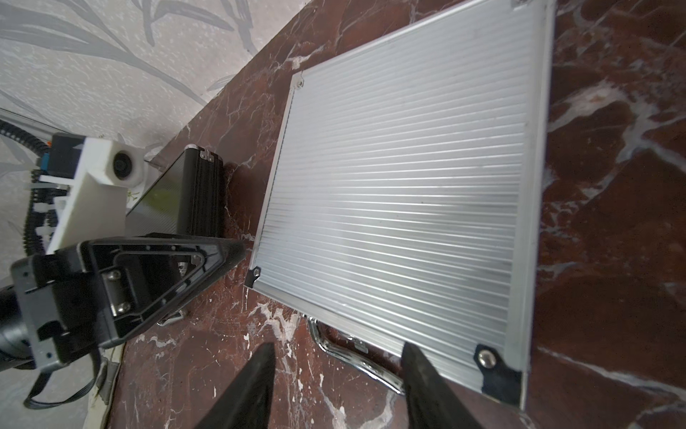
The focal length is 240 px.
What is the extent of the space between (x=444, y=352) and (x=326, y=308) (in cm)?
9.0

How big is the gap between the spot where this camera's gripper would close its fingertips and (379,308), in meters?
0.07

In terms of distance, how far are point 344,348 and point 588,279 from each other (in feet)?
0.58

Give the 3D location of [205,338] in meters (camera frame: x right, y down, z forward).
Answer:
(-0.191, 0.169, 0.356)

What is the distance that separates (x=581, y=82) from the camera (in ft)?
0.52

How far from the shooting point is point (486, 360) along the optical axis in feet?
0.41

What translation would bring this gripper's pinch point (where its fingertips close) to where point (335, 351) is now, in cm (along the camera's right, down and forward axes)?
(-0.1, 6.6, 12.7)

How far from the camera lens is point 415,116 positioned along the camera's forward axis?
17.1 cm

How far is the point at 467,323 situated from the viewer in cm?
13.2

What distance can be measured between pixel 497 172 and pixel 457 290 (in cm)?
6.9

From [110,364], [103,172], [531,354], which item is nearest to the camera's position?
[531,354]

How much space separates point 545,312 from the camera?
0.14 m

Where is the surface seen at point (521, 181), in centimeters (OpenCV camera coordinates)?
(11.0, -1.9, 14.2)

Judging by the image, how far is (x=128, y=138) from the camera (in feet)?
2.33

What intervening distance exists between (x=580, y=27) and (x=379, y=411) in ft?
0.97

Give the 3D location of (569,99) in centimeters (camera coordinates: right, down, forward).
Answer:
(15.6, -7.2, 16.0)

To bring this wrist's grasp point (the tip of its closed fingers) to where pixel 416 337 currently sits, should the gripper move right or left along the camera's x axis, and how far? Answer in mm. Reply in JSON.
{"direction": "right", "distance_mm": 49}

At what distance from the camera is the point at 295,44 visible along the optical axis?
384mm

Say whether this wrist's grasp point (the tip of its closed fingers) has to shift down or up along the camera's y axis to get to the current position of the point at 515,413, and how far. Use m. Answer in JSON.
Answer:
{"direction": "down", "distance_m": 0.058}

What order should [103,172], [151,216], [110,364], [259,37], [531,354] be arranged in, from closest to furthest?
[531,354], [103,172], [151,216], [259,37], [110,364]

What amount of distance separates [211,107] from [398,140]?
1.705 feet

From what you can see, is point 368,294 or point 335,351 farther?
point 335,351

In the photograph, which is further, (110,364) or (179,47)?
(110,364)

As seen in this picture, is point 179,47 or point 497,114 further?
point 179,47

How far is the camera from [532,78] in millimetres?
153

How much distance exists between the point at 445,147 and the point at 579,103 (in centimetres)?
9.1

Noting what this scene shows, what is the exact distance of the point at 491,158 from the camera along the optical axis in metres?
0.15
